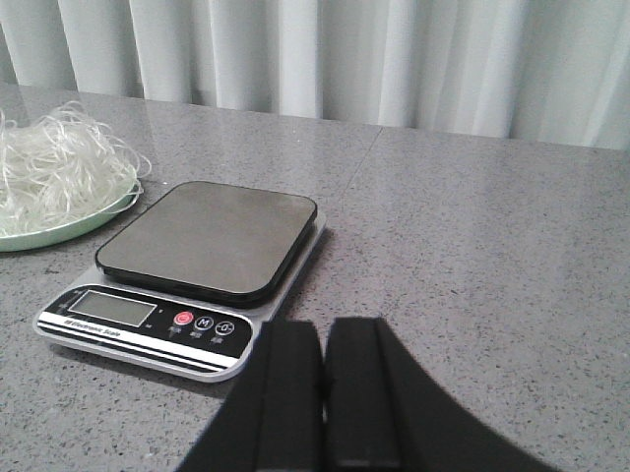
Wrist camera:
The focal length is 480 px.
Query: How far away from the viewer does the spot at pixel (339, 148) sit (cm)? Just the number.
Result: 62.5
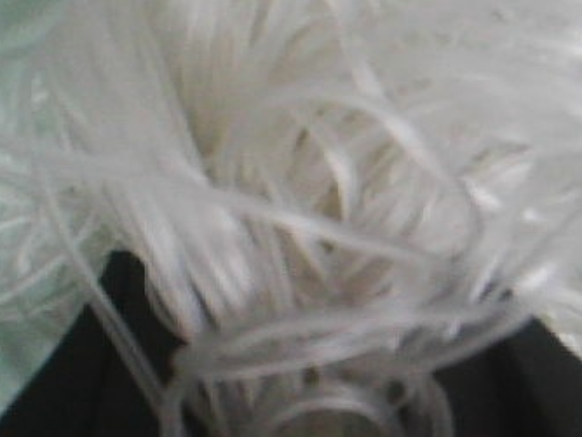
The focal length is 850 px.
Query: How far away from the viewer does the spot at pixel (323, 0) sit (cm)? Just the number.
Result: 10.9
